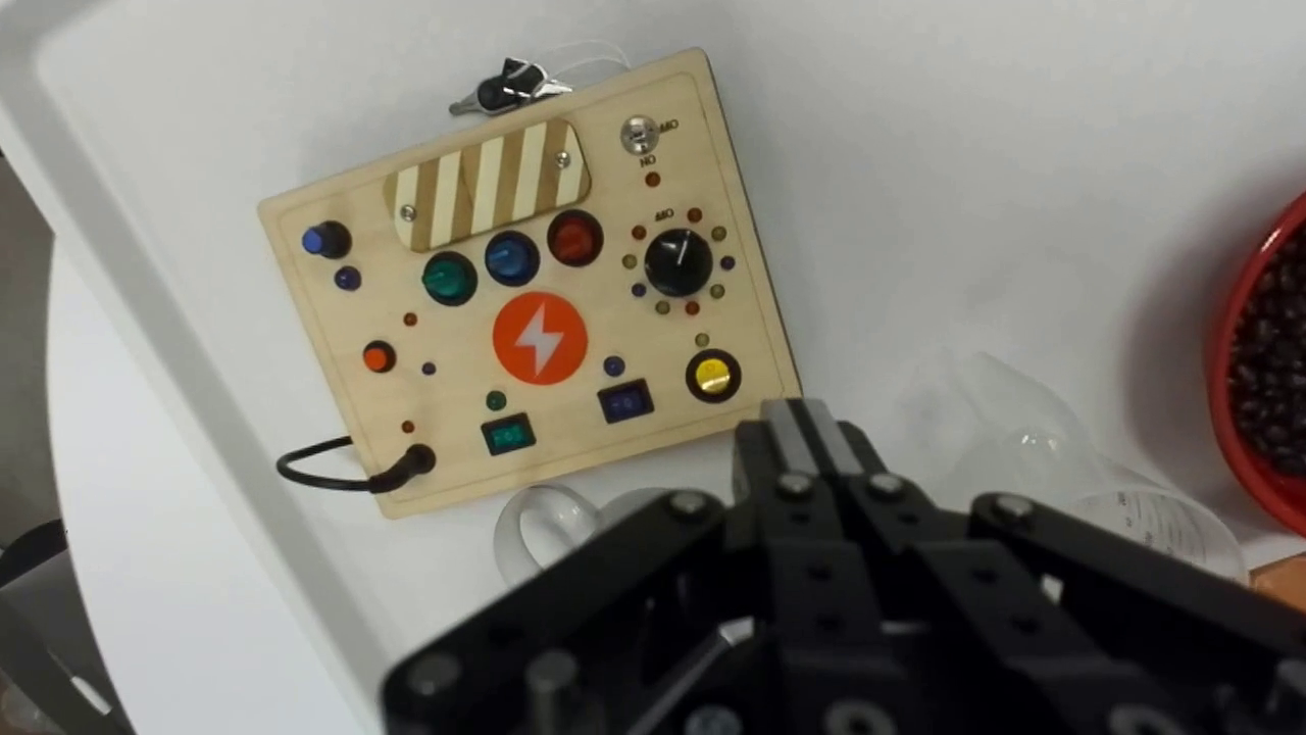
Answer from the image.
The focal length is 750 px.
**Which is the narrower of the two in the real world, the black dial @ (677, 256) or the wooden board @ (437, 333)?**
black dial

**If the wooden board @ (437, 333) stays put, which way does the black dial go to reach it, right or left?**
left

